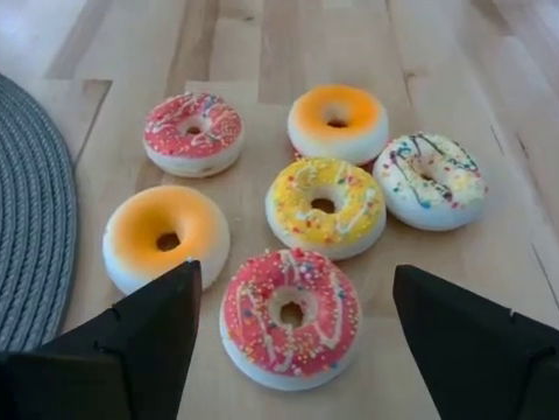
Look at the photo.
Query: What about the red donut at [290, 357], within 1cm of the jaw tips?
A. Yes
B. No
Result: B
